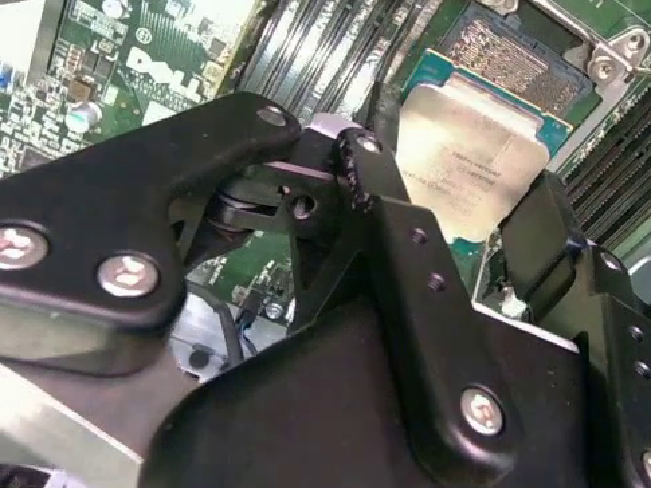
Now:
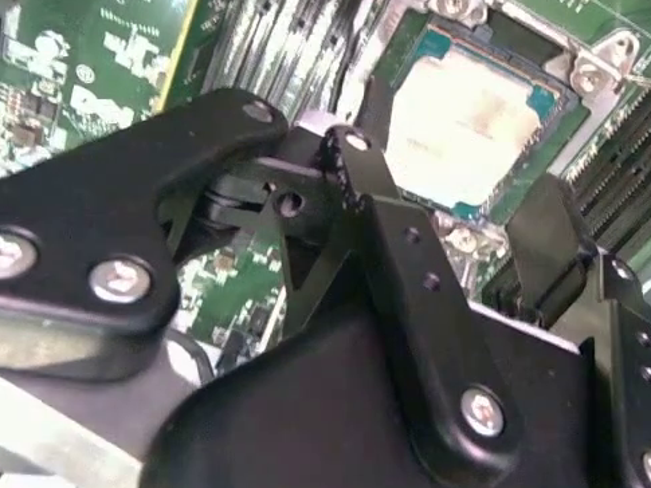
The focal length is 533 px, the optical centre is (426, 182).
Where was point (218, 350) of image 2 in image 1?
[237, 308]
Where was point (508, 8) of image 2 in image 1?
[537, 0]
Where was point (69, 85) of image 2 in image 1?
[127, 45]
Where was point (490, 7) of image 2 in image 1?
out of view
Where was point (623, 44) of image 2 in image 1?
[635, 40]
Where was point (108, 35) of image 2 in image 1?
[170, 1]
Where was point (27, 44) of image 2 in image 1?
[93, 5]
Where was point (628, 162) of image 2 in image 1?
[632, 147]
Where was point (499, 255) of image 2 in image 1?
hidden
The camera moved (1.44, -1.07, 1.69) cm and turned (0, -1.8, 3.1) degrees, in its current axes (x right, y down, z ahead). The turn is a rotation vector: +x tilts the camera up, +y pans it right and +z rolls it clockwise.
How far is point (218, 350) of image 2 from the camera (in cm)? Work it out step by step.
In image 1: (237, 308)
Lens distortion: small
With the camera's turn undone = (237, 308) rotated by (0, 1.8, -3.1) degrees = (263, 316)
Parallax in x = 263 - 218 = 45 px
Pixels from centre = 263 - 426 = -163 px
Depth = (focal length × move right - pixels from centre × move ahead) / parallax = (533 × 1.44 - (-163) × 1.69) / 45 = (767.52 - (-275.47)) / 45 = 1042.99 / 45 = 23.2 cm
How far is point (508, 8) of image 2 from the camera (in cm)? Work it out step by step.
In image 1: (537, 0)
Lens distortion: small
With the camera's turn undone = (537, 0) rotated by (0, 1.8, -3.1) degrees = (544, -7)
Parallax in x = 544 - 508 = 36 px
Pixels from centre = 544 - 426 = 118 px
Depth = (focal length × move right - pixels from centre × move ahead) / parallax = (533 × 1.44 - 118 × 1.69) / 36 = (767.52 - 199.42) / 36 = 568.1 / 36 = 15.8 cm
